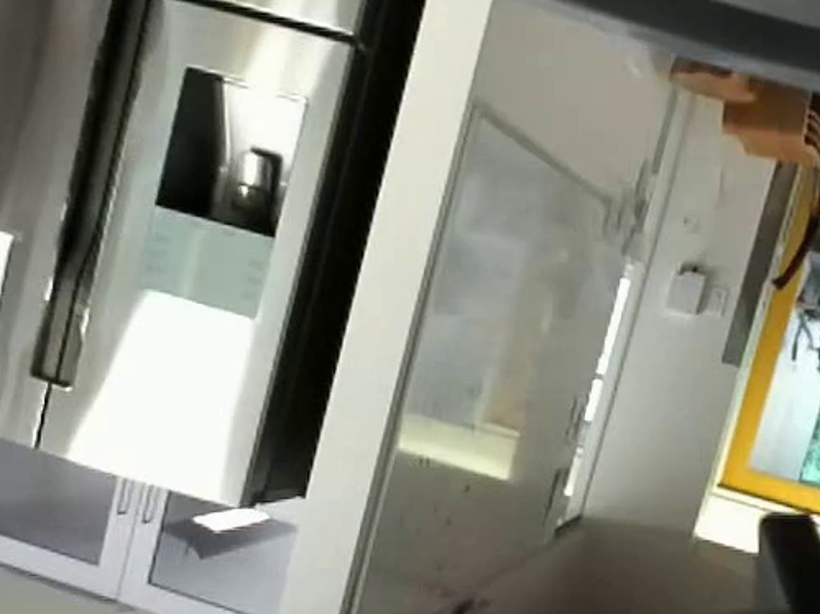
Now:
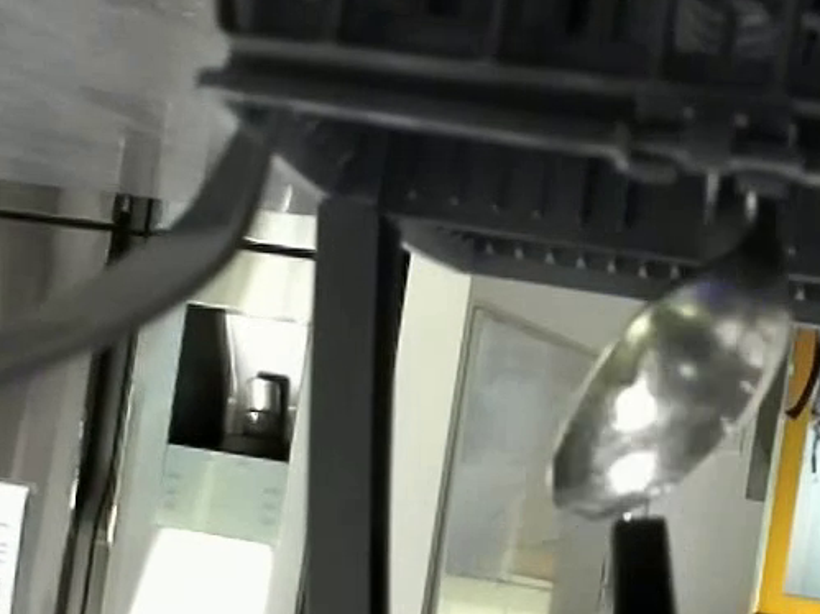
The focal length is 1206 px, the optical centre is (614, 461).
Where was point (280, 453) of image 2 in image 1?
[267, 229]
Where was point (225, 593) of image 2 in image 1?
[204, 361]
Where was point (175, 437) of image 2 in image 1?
[164, 201]
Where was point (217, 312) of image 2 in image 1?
[216, 79]
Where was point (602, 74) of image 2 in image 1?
out of view
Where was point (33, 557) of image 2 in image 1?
[15, 305]
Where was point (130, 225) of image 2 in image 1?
out of view
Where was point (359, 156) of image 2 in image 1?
out of view
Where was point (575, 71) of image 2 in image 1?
out of view
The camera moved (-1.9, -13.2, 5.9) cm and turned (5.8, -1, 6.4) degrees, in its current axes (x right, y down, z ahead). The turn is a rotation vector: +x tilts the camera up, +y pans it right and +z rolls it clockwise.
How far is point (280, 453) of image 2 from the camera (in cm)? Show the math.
Match in image 1: (267, 229)
Lens distortion: small
Corrected for the turn = (267, 229) rotated by (-5.8, 1, -6.4) degrees = (277, 392)
Disparity in y = 392 - 453 = -61 px
Pixels from centre = 392 - 461 = -69 px
Depth = (focal length * move down - pixels from centre * move ahead) / disparity = (1206 * (-13.2) - (-69) * 5.9) / (-61) = (-15919.2 - (-407.1)) / (-61) = -15512.1 / (-61) = 254.3 cm
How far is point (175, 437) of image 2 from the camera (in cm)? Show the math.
Match in image 1: (164, 201)
Lens distortion: small
Corrected for the turn = (164, 201) rotated by (-5.8, 1, -6.4) degrees = (175, 377)
Disparity in y = 377 - 437 = -60 px
Pixels from centre = 377 - 461 = -84 px
Depth = (focal length * move down - pixels from centre * move ahead) / disparity = (1206 * (-13.2) - (-84) * 5.9) / (-60) = (-15919.2 - (-495.6)) / (-60) = -15423.6 / (-60) = 257.1 cm
